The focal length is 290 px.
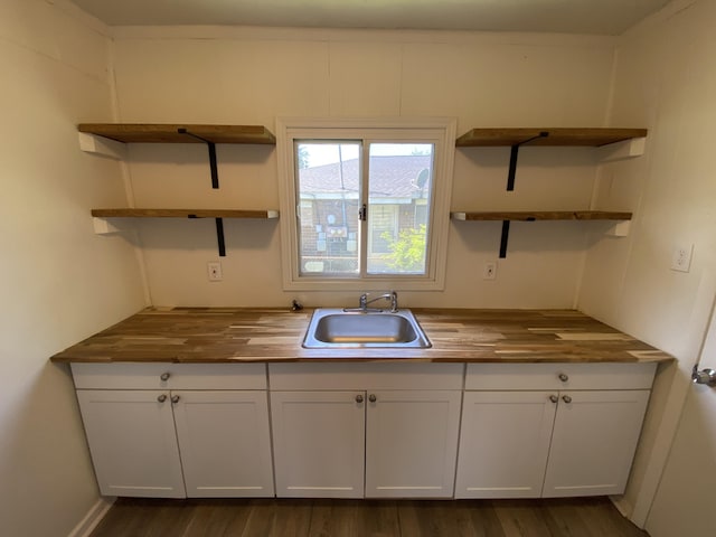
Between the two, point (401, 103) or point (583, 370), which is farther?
point (401, 103)

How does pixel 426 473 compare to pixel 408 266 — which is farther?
pixel 408 266

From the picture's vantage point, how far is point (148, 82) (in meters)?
1.58

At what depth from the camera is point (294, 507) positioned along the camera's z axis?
149 centimetres

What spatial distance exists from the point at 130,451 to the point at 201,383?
1.70 feet

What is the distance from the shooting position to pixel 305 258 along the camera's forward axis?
182 cm

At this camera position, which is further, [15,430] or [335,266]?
[335,266]

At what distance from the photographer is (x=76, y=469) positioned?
134 cm

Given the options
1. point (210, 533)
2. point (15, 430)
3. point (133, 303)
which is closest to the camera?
point (15, 430)

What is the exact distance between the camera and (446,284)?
1835 mm

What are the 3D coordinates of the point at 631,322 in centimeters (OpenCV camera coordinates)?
(140, 28, 148)

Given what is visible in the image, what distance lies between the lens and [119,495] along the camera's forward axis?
4.70 feet

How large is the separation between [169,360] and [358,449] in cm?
95

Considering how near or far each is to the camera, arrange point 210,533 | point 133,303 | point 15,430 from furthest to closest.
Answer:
point 133,303 > point 210,533 > point 15,430

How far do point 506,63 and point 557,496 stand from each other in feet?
7.44

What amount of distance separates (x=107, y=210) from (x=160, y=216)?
23cm

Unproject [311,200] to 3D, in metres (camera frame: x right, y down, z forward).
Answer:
(-0.28, -0.41, 1.74)

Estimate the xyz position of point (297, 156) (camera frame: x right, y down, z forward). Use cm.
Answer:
(-35, -65, 168)

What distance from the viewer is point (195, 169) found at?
5.52ft

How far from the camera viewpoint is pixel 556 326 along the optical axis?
1611 millimetres

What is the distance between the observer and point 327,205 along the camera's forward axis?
1.75 metres

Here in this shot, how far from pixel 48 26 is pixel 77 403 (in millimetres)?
1639

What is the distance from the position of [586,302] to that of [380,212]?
54.3 inches
